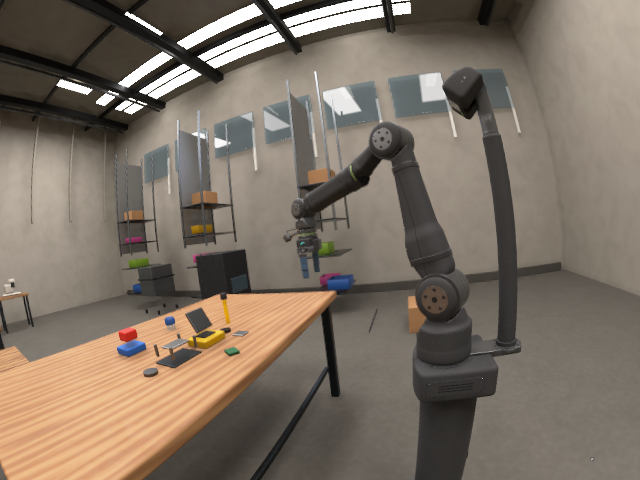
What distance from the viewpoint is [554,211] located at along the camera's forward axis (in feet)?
12.914

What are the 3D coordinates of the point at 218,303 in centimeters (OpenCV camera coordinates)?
(-70.4, 44.1, 183.8)

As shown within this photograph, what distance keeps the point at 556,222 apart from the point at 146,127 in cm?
1021.7

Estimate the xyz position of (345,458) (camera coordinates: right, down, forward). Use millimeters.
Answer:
(136, 1167, 1188)

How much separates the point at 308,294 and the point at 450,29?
19.338ft

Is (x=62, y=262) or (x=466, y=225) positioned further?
(x=62, y=262)

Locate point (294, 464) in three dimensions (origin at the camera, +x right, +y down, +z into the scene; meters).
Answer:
(-0.136, 1.200, 1.170)

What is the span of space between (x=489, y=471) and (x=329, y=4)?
5974 millimetres

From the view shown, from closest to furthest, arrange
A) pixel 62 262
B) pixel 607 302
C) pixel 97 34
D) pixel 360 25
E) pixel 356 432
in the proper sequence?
1. pixel 356 432
2. pixel 607 302
3. pixel 97 34
4. pixel 360 25
5. pixel 62 262

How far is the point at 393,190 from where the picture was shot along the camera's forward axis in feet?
15.906

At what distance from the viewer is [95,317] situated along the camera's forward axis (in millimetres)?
4494

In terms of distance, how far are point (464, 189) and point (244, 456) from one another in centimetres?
487.6

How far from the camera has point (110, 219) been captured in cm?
708.6

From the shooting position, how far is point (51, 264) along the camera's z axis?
4.995m

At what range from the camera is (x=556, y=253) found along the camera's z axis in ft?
13.007

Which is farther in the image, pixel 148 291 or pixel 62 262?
pixel 62 262

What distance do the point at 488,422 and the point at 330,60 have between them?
6.139 meters

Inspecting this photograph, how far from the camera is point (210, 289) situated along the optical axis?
3.786 m

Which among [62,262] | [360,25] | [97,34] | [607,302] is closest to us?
[607,302]

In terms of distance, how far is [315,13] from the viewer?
4007 millimetres

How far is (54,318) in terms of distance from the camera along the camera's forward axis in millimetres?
4269

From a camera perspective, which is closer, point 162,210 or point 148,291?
point 148,291

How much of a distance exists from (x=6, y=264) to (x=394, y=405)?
824.5 cm
